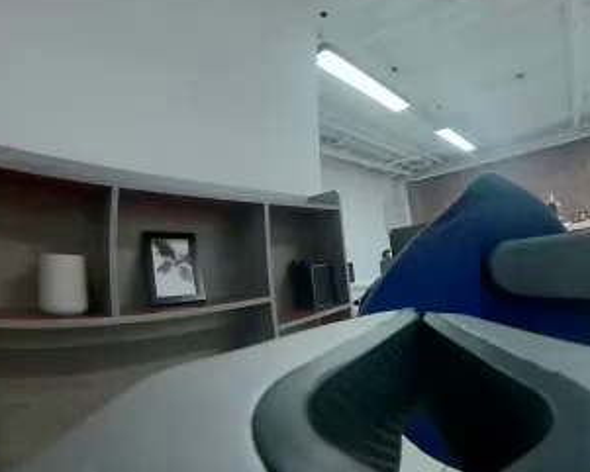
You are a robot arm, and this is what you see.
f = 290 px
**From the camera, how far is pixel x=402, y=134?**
4.14 m

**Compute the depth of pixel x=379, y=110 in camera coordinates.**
3.47 m

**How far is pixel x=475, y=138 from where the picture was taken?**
4.13 m

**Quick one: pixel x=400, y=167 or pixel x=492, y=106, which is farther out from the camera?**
pixel x=400, y=167

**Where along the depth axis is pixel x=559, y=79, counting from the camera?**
2.25 m

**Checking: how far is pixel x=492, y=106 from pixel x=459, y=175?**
1.61 m

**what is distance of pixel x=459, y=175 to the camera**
4.51 m

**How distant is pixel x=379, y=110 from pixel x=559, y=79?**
2.43 m

